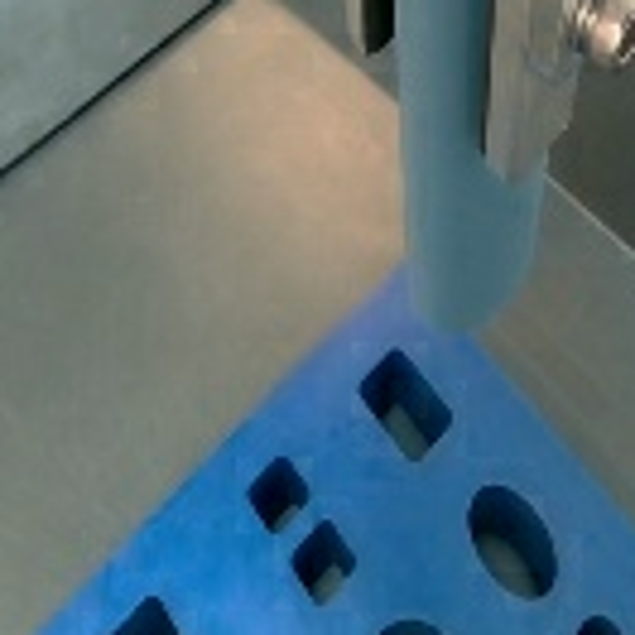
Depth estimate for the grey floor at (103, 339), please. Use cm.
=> 46.2cm
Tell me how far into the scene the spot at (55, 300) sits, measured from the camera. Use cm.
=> 47.5cm
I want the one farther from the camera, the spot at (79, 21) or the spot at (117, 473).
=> the spot at (79, 21)
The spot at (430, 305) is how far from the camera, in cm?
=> 19.1cm
